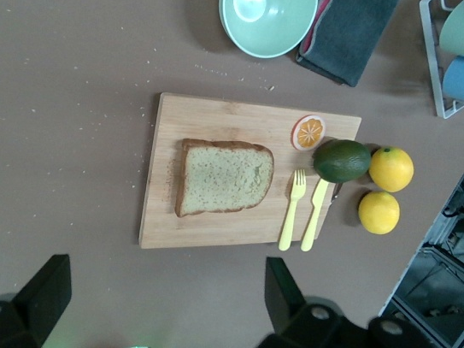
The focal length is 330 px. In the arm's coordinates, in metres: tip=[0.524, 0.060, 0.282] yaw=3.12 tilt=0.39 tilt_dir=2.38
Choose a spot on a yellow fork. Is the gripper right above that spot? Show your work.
Yellow fork: at (292, 207)
Where the gripper would land: (115, 112)
Gap right in the picture ≈ 0.270 m
Gap up in the picture ≈ -0.184 m
Picture right, in the arm's axes = (cos(yaw), sin(yaw)) = (cos(3.12), sin(3.12)) = (-1.000, 0.022)
Picture up, in the arm's axes = (-sin(yaw), cos(yaw)) = (-0.022, -1.000)
Move = gap right · picture right + gap up · picture up = 0.270 · (-1.000, 0.022) + (-0.184) · (-0.022, -1.000) = (-0.266, 0.190) m
Goal = tip + move = (0.524, 0.060) + (-0.266, 0.190) = (0.258, 0.250) m
Length of the move = √((-0.266)² + 0.190²) = 0.327 m
Lined up (within 0.02 m)? 0.327 ≥ 0.02, so no
